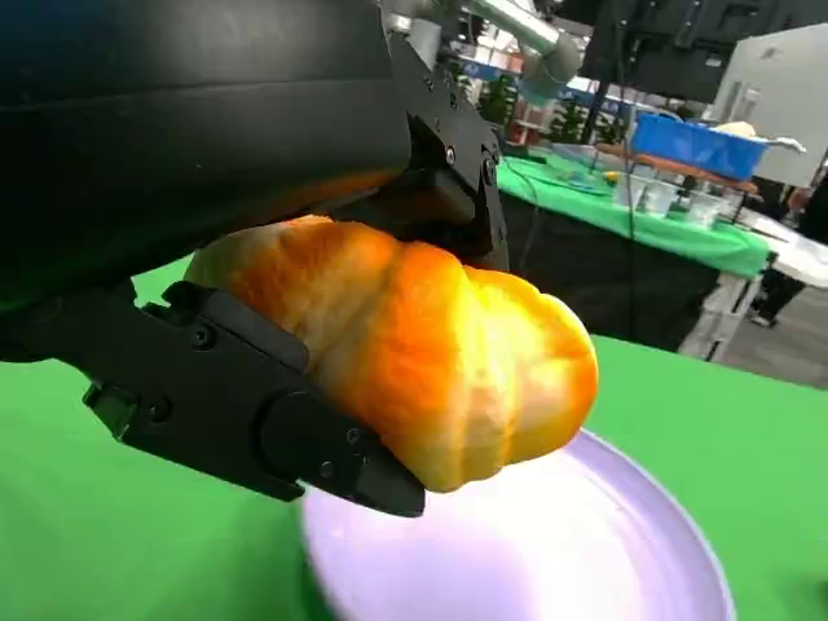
> Can you estimate how wide the blue tub actually is, in mm?
75
> Estimate the actual length of the blue tub. Report lengths in mm.
240
> camera to the white panel distance pls
Report lengths in mm.
1296
> Distance from the white panel at (x=783, y=97) to the blue tub at (x=692, y=144), in mm?
568
